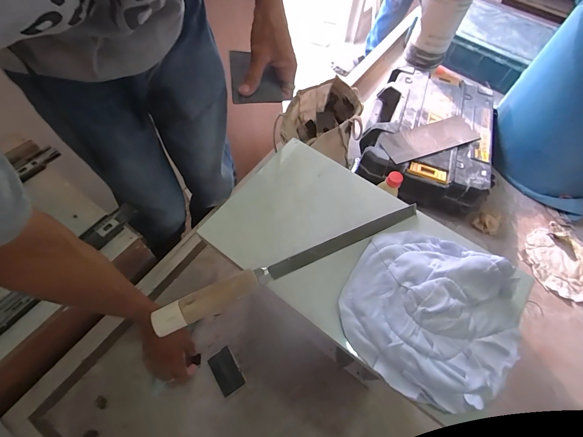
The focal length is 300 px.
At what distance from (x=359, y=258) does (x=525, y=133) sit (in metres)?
0.988

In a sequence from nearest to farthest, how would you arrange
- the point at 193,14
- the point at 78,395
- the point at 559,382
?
the point at 193,14 < the point at 78,395 < the point at 559,382

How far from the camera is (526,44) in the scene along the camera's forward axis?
1.059 metres

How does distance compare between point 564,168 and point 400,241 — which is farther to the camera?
point 564,168

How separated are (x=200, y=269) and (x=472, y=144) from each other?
29.44 inches

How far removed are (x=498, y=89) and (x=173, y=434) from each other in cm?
138.4

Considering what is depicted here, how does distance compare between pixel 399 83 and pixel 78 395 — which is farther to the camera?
pixel 399 83

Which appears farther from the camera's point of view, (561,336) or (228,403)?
(561,336)

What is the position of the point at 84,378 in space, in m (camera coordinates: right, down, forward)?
(-0.392, 0.302, 0.558)

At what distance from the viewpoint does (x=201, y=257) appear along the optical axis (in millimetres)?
674

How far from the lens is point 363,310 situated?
1.009 feet

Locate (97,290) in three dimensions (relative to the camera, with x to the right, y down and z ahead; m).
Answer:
(-0.237, 0.088, 0.362)

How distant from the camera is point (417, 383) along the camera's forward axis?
0.901 ft

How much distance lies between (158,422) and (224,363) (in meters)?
0.149

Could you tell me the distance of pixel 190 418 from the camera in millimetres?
544

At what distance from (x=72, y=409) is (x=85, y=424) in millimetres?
38

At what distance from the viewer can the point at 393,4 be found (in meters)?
1.312

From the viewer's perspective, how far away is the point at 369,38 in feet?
4.844

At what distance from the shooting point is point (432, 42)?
86.5 centimetres

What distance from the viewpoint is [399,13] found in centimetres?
132.5

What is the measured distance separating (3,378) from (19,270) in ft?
1.120

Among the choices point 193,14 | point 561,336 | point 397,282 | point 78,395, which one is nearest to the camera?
point 397,282

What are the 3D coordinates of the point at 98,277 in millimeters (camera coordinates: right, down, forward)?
(-236, 72, 361)
